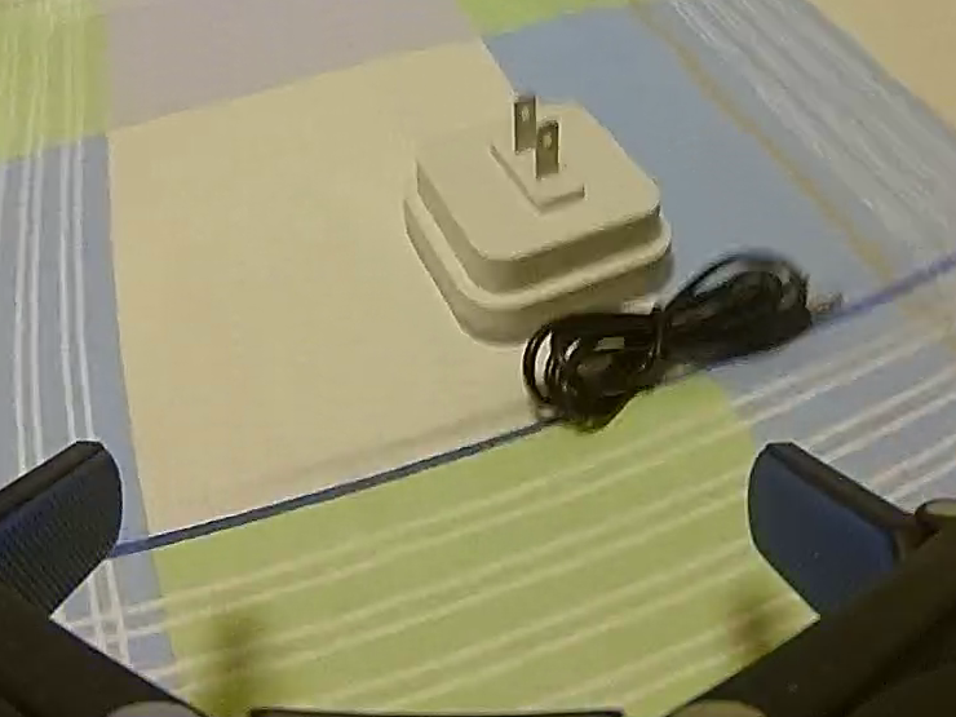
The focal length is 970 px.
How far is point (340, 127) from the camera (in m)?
0.33
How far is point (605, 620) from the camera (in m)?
0.19
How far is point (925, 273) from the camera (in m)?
0.26
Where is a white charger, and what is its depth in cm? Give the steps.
Pixel: (534, 217)
Edges: (430, 272), (638, 168)
Apparent size = sqrt((638 - 430)**2 + (272 - 168)**2) = 233 px
Actual size ~ 6.3 cm
Depth = focal length * actual size / apparent size = 970 * 6.3 / 233 = 26.2 cm
